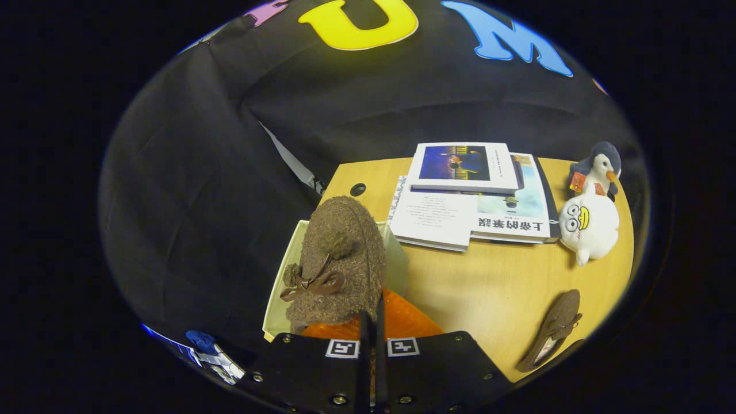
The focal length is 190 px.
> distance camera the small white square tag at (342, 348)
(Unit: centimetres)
About 6.0 centimetres from the camera.
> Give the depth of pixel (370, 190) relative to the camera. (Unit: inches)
It's 23.8 inches away.
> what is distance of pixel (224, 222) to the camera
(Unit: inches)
Around 24.4 inches.
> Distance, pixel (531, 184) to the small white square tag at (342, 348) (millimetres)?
457 millimetres or so.
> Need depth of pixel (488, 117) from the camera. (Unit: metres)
I'd estimate 0.405 metres.
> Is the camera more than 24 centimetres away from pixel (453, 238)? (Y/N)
Y
